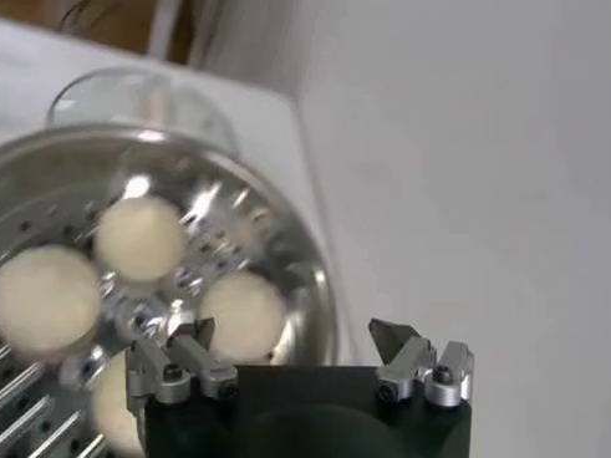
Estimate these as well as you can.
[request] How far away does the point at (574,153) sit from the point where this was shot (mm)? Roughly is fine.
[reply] roughly 367 mm
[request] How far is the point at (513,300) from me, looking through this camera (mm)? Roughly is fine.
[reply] roughly 398 mm
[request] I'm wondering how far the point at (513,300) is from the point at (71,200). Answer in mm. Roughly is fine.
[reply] roughly 422 mm
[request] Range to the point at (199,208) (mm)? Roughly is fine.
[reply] roughly 406 mm
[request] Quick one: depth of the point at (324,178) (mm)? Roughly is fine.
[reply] roughly 731 mm
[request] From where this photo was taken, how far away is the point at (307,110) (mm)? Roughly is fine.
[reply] roughly 817 mm
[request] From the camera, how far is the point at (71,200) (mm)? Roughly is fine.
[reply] roughly 356 mm
